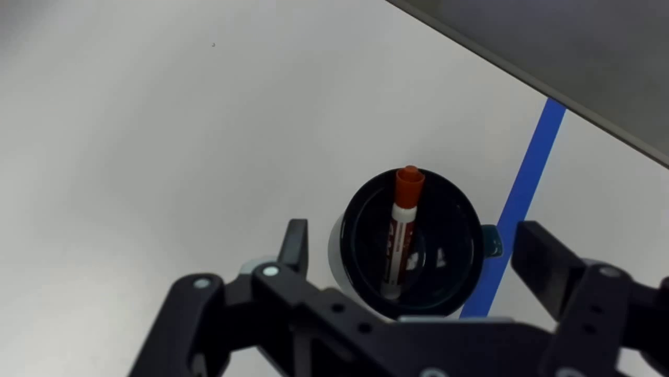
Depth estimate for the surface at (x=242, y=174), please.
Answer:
34.0 cm
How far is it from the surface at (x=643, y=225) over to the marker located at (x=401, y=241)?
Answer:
29.5 cm
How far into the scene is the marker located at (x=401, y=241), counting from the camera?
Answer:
27.8 cm
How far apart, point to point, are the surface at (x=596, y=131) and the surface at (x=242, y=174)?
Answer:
37.2 cm
